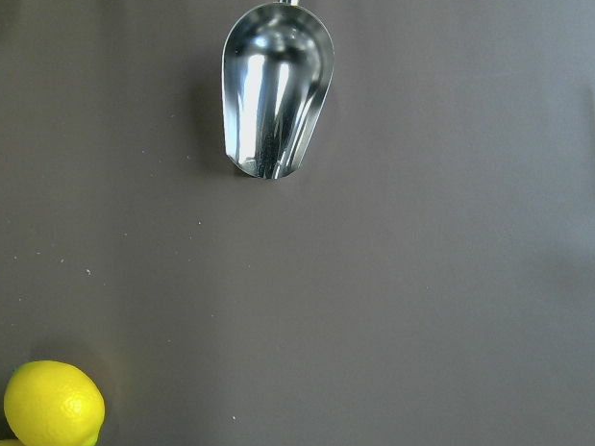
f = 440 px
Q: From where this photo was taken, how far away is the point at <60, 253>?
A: That's 41.7 centimeters.
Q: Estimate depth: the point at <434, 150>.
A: I'd say 41.3 centimeters.
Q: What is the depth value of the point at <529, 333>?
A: About 40.2 centimeters from the camera.
